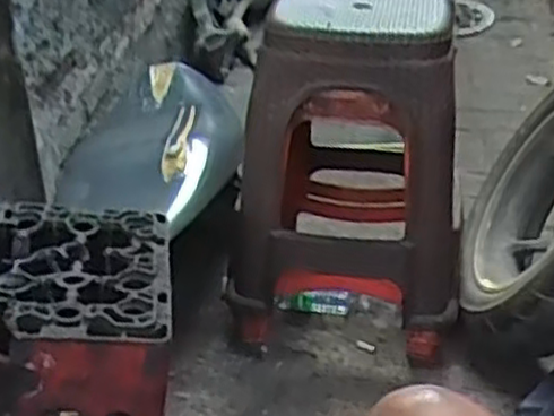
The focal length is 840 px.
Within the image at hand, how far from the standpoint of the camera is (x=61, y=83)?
5.047ft

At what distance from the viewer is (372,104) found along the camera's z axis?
1.217 meters

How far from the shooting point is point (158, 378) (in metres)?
0.844

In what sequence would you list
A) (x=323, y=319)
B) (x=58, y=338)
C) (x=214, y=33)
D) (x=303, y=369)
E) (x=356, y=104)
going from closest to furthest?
(x=58, y=338) → (x=356, y=104) → (x=303, y=369) → (x=323, y=319) → (x=214, y=33)

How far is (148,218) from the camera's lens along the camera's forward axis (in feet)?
3.550

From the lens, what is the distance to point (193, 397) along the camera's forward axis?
124.7cm

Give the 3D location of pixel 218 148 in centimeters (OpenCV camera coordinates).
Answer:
(-9.9, -10.1, 143.8)

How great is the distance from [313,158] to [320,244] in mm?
373

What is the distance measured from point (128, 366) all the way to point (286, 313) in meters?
0.674

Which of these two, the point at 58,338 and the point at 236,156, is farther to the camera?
the point at 236,156

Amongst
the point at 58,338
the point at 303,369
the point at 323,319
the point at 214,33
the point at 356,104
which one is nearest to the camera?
the point at 58,338

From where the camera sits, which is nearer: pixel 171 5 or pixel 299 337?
pixel 299 337

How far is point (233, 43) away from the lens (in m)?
2.539

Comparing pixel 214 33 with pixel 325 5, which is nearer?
pixel 325 5

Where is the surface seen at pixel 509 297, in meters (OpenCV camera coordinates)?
(0.337, 0.131, 1.203)

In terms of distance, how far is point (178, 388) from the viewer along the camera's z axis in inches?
49.91

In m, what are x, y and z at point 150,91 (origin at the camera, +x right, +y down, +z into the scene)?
(-0.256, -0.238, 1.718)

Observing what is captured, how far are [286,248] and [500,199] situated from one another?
0.424m

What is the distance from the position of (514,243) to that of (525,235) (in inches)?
2.72

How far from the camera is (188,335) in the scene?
4.707 ft

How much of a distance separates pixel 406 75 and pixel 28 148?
54.5cm

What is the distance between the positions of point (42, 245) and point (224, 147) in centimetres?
49.8

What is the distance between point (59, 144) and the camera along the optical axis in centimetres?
149.5
